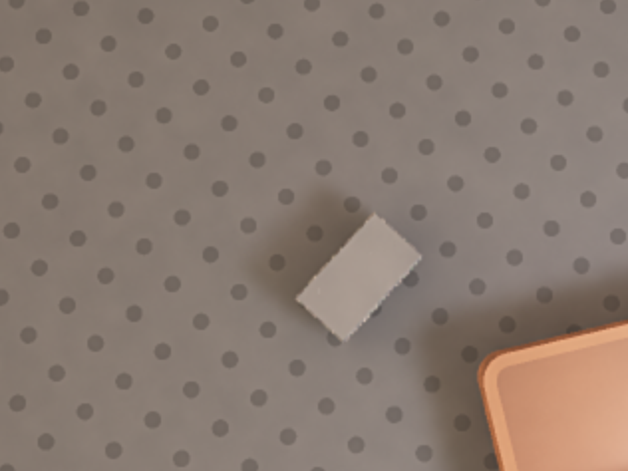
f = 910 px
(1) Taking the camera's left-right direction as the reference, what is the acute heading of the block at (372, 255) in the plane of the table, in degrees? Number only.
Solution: 47
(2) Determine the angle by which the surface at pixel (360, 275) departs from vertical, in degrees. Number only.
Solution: 90
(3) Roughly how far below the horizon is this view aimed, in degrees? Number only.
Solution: 82
